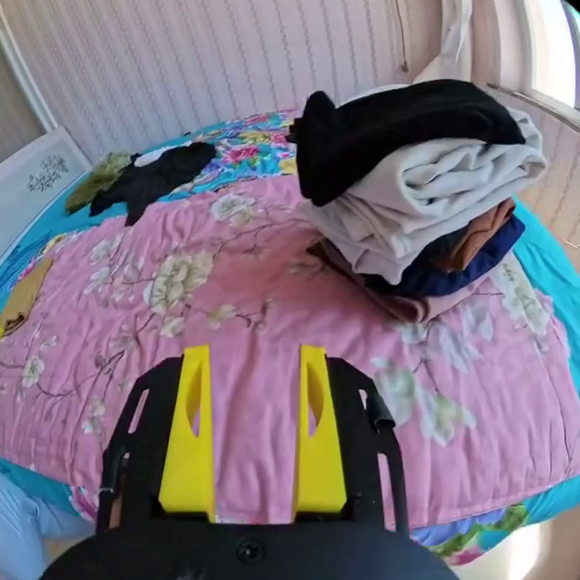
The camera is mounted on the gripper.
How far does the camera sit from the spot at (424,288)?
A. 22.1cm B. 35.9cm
B
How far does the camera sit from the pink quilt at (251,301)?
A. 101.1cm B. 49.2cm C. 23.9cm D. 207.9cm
B
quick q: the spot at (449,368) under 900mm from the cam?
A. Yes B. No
A
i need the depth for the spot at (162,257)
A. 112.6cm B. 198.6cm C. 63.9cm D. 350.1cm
C
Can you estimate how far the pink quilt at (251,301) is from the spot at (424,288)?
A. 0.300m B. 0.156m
A
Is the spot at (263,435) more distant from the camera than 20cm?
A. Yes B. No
A
